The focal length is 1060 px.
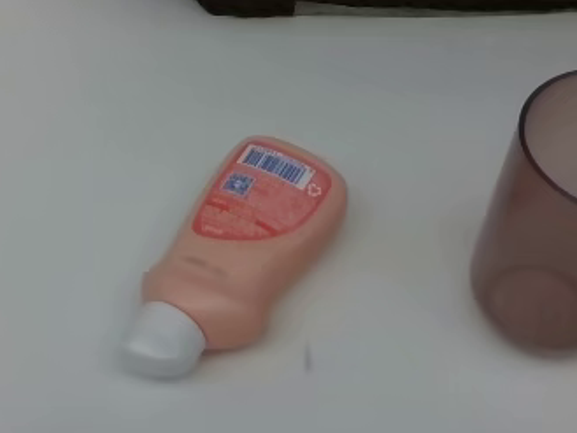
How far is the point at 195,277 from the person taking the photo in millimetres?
404

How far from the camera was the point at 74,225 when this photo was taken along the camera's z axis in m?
0.453

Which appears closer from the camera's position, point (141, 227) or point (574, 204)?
point (574, 204)

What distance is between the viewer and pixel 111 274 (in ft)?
1.441

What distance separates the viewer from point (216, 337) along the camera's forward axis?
15.82 inches

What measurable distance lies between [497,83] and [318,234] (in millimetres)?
149

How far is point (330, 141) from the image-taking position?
496 millimetres

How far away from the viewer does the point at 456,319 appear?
440mm

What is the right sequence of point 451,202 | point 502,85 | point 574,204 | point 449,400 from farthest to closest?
point 502,85 > point 451,202 > point 449,400 > point 574,204

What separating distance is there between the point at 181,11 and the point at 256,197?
15.5cm

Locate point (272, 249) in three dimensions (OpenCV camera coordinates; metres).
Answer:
(-0.006, 0.013, 0.417)

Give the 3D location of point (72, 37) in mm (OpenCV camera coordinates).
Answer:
(-107, -89, 525)

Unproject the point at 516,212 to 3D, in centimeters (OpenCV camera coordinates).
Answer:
(8.1, -0.1, 38.6)

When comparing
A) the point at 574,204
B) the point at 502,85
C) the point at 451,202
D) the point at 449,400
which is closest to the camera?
the point at 574,204

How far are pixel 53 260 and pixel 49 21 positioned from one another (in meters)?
0.148

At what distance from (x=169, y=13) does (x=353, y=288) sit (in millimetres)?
186

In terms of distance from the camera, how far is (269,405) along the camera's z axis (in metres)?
0.407

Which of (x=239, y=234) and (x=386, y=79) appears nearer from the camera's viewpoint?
(x=239, y=234)

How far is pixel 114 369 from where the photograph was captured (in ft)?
1.350

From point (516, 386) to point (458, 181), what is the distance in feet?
0.345

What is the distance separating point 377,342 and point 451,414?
0.041m

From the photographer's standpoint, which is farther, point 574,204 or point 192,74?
point 192,74

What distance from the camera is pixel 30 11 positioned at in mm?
534
